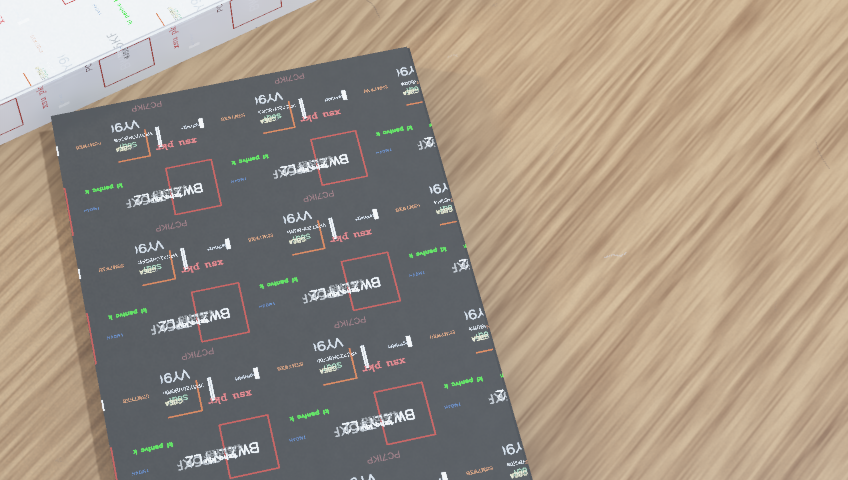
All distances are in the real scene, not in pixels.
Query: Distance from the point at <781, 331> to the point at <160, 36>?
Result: 25.6 cm
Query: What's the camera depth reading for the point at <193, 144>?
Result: 84.7 cm
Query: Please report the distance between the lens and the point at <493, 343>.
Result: 80.2 cm
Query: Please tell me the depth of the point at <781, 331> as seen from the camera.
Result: 81.7 cm
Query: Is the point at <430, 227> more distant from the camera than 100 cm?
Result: No
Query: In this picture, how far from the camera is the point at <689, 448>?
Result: 79.3 cm
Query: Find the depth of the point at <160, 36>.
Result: 86.4 cm
